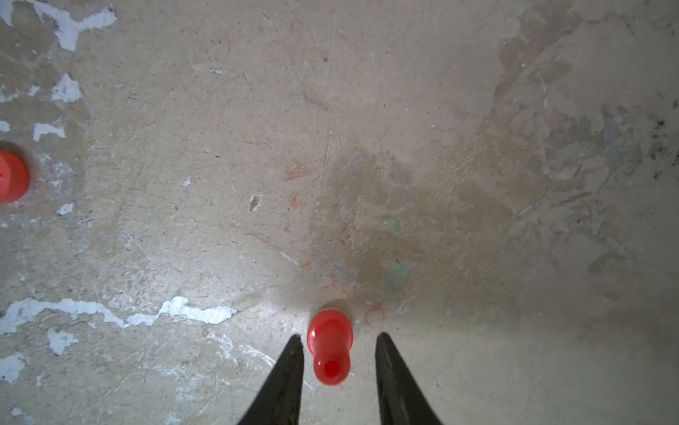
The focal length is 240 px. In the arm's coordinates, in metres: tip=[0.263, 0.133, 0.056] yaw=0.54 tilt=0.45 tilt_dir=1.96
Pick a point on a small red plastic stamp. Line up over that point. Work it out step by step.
Small red plastic stamp: at (330, 346)
Spot straight below the gripper: (333, 300)
Error right in the image ≈ -0.003 m
Error up in the image ≈ -0.010 m
Image right, in the arm's axes = (cos(yaw), sin(yaw)) = (cos(0.54), sin(0.54)) = (0.858, 0.514)
Image up, in the arm's axes = (-sin(yaw), cos(yaw)) = (-0.514, 0.858)
Move = error right × image right + error up × image up = -0.003 × (0.858, 0.514) + (-0.010) × (-0.514, 0.858) = (0.003, -0.010) m
Target = tip + move = (0.263, 0.133) + (0.003, -0.010) = (0.266, 0.123) m
Length of the move = √(0.003² + (-0.010)²) = 0.010 m
Already lined up (within 0.02 m)? 0.010 < 0.02, so yes
